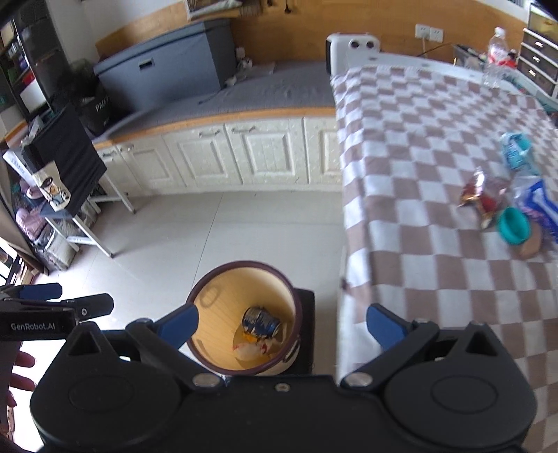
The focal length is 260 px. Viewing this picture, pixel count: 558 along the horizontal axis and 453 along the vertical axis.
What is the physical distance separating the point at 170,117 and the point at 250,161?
44.2 centimetres

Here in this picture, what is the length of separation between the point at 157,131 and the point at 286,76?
670 mm

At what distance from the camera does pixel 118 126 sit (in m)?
1.100

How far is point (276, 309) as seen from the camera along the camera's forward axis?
2.207ft

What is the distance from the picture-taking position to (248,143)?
3.616ft

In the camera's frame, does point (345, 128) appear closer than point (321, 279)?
Yes

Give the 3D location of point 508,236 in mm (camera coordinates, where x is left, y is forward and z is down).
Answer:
(-274, 230, -7)

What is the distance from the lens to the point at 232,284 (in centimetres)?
59.6

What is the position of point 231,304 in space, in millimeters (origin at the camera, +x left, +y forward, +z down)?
(138, 646, 161)

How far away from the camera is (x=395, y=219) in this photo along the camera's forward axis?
27.8 cm

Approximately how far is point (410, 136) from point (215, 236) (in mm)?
1049

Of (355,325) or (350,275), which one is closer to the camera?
(355,325)

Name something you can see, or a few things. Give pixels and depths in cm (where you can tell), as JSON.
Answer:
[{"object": "blue-white packet", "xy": [539, 209]}, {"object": "crushed blue can", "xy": [261, 322], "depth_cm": 65.2}, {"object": "red foil wrapper", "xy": [478, 193], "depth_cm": 25.0}, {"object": "light blue wrapper", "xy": [515, 150]}, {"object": "plastic bottle", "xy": [494, 59]}, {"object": "checked tablecloth", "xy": [419, 174], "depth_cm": 31.3}]

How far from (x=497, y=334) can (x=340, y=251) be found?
3.053ft

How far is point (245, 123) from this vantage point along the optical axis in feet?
3.303

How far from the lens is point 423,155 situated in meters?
0.335

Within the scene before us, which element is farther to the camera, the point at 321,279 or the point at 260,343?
the point at 321,279

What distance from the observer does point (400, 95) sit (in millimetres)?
451
